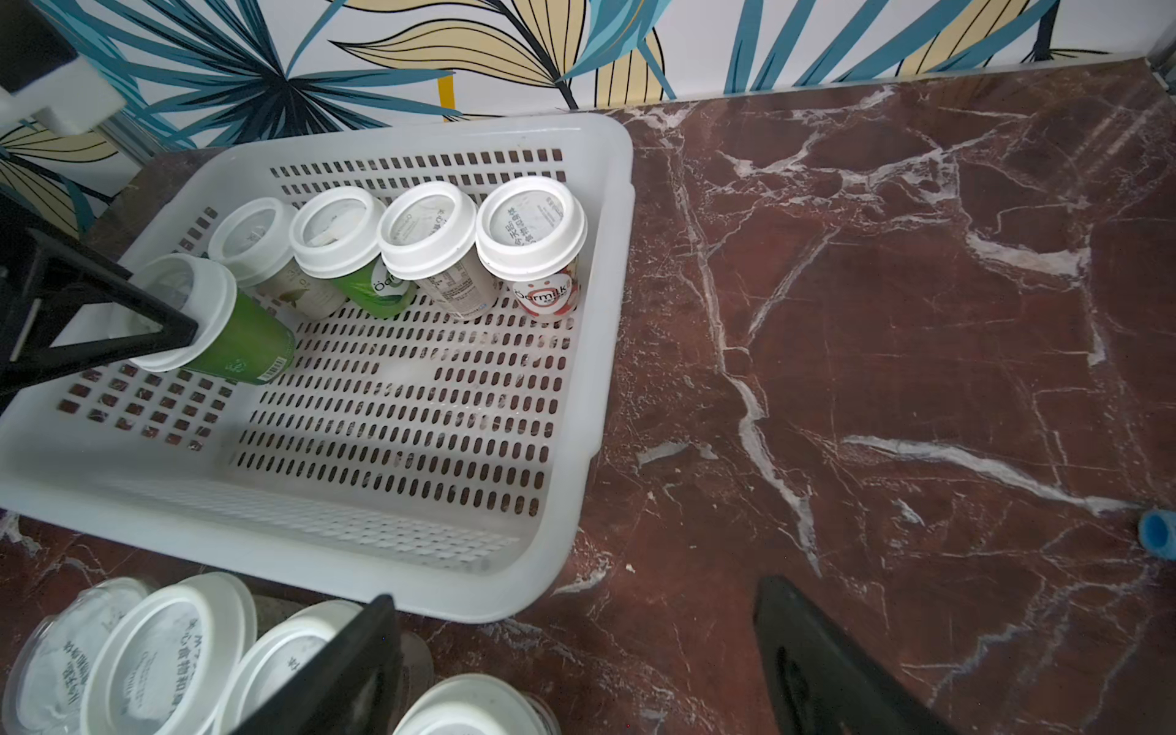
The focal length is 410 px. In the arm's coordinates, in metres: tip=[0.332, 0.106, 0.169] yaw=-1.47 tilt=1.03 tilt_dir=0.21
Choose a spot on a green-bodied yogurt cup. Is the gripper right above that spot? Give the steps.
Green-bodied yogurt cup: pixel (252, 341)
Going straight down, the gripper lands at: (632, 620)
Error right in the picture ≈ -0.243 m
Error up in the picture ≈ 0.150 m
Picture right, in the arm's axes = (cos(yaw), sin(yaw)) = (cos(-1.47), sin(-1.47)) = (0.101, -0.995)
Picture up, in the arm's axes = (-sin(yaw), cos(yaw)) = (0.995, 0.101)
Move = error right * picture right + error up * picture up = -0.243 * (0.101, -0.995) + 0.150 * (0.995, 0.101) = (0.125, 0.257) m
Target = tip + move = (0.332, 0.106) + (0.125, 0.257) = (0.457, 0.363) m
Length of the move = sqrt(0.125^2 + 0.257^2) = 0.286 m
Lined up (within 0.02 m)? 0.286 >= 0.02, so no
